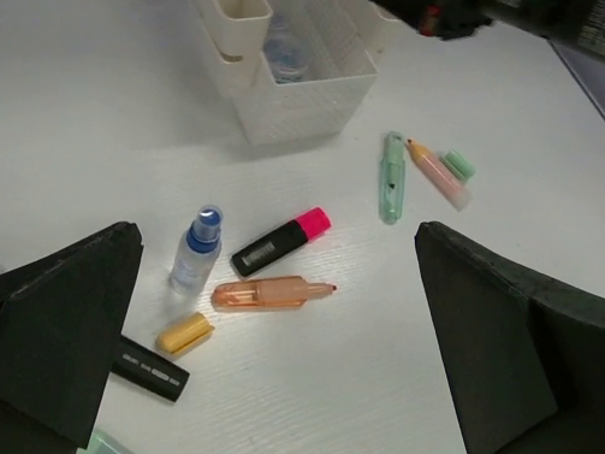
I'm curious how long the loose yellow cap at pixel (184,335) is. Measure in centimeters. 4 centimeters
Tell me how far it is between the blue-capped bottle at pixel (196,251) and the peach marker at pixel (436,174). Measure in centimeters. 33 centimeters
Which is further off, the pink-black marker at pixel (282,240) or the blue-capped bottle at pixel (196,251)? The pink-black marker
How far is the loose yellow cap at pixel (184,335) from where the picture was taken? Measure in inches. 15 inches
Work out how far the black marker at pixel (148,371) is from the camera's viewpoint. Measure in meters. 0.36 meters
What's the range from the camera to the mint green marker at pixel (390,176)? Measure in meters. 0.54 meters
